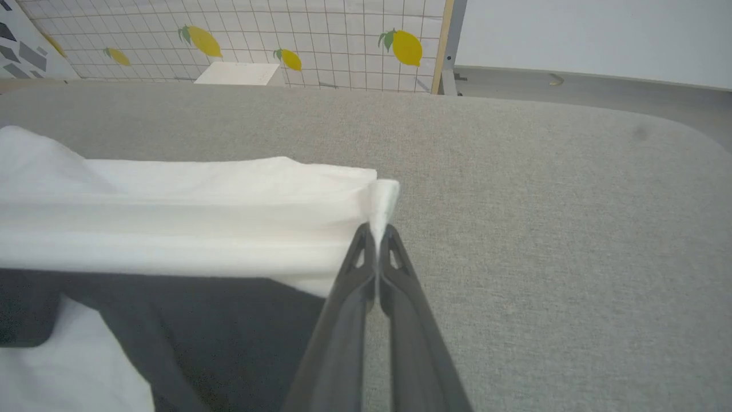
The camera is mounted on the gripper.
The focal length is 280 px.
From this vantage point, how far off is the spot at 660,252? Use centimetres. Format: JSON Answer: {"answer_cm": 20.4}
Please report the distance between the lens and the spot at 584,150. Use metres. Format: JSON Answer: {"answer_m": 0.274}
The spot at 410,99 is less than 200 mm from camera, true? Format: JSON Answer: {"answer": false}
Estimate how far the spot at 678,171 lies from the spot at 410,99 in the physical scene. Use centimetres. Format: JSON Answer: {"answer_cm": 27.5}
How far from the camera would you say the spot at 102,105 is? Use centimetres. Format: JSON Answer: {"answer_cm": 35.1}
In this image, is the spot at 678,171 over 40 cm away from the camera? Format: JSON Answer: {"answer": false}
